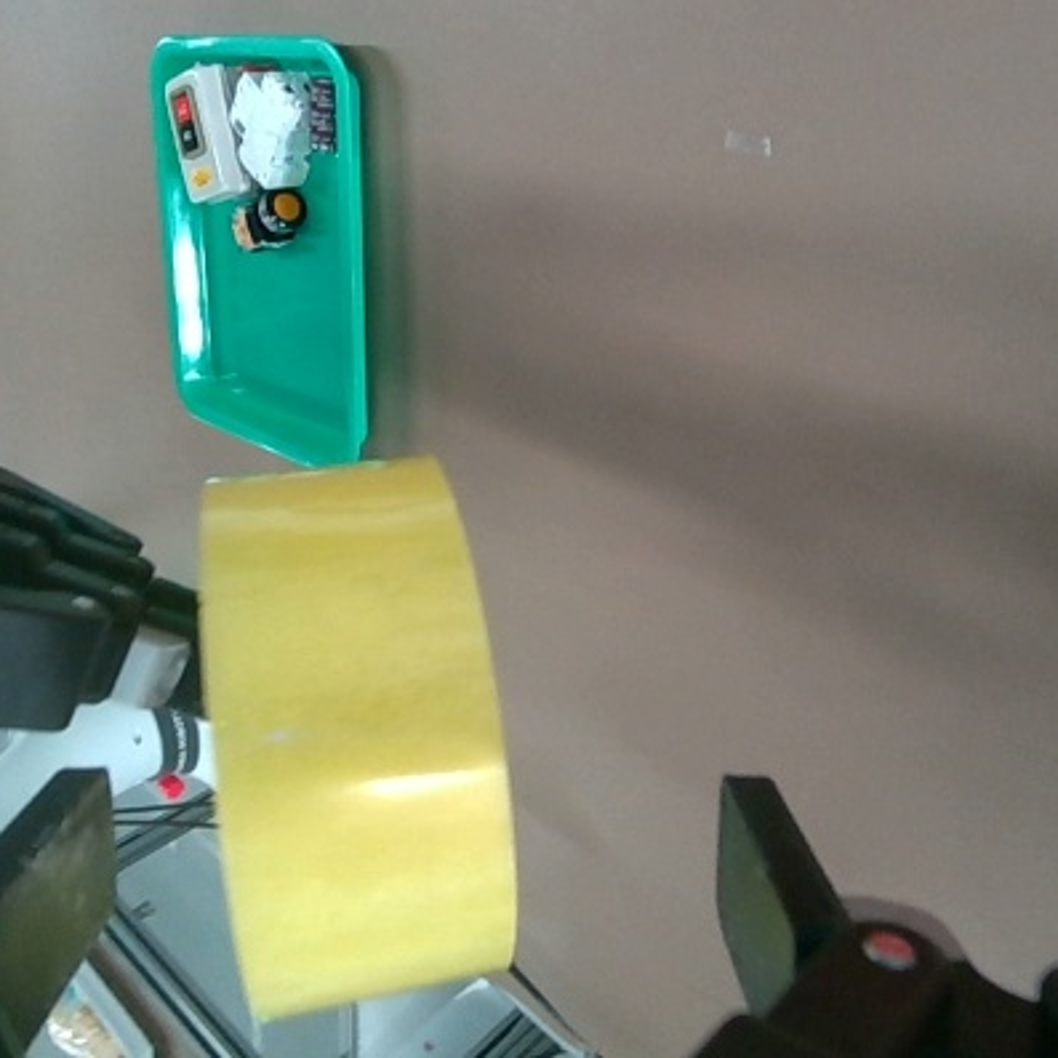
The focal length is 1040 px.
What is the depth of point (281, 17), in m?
0.79
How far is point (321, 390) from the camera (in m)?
0.86
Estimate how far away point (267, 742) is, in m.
0.19
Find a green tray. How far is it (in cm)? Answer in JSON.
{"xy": [265, 326], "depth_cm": 89.6}
